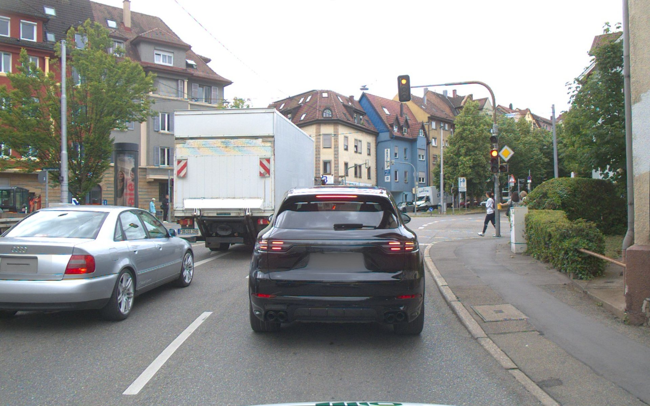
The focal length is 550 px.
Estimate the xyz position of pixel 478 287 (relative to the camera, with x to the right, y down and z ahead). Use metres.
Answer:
(2.35, 1.32, 8.66)

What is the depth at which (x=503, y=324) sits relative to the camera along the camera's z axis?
645 centimetres

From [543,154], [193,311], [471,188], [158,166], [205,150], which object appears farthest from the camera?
[543,154]

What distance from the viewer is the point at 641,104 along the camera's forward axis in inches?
252

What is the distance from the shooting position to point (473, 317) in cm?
696

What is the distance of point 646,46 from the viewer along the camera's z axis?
20.9ft

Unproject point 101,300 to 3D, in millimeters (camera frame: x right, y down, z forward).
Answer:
(-2615, 1097, 6258)

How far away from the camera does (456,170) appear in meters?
65.1

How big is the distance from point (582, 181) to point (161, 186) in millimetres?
47555

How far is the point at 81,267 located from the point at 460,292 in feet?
17.7

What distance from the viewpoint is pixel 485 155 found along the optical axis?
64.1 meters

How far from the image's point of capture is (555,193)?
15.8 m

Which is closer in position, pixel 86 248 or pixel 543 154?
pixel 86 248

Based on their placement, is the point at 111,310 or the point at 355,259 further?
the point at 111,310

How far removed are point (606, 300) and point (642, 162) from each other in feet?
5.78

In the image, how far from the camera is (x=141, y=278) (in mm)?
7333

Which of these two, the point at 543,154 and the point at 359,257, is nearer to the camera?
the point at 359,257

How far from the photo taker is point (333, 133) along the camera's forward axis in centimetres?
6929

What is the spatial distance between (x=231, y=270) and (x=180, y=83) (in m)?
46.9

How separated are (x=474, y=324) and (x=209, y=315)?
3.34m

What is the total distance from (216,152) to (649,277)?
9.73 m

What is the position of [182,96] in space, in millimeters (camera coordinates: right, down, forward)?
(-14857, -9849, 54799)

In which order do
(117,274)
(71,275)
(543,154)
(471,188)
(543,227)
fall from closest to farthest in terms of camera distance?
(71,275) < (117,274) < (543,227) < (471,188) < (543,154)
